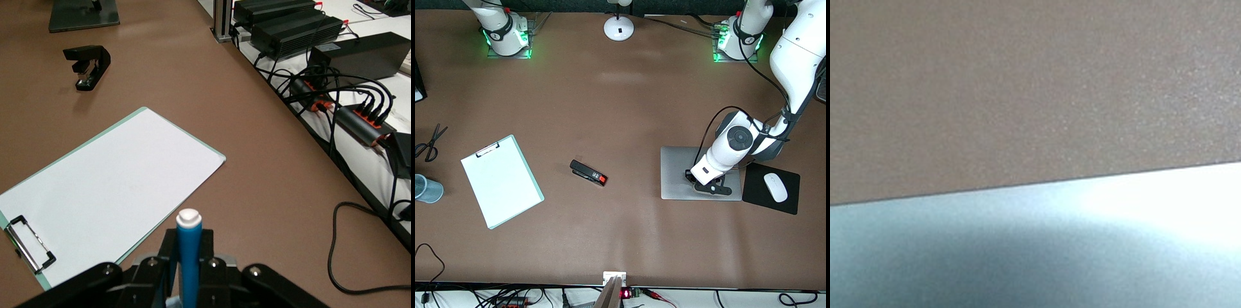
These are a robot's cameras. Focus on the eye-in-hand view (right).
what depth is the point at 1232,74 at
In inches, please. 6 in
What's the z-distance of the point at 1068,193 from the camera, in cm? 16 cm
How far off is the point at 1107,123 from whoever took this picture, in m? 0.17 m
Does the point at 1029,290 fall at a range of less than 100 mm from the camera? no
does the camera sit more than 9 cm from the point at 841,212 yes
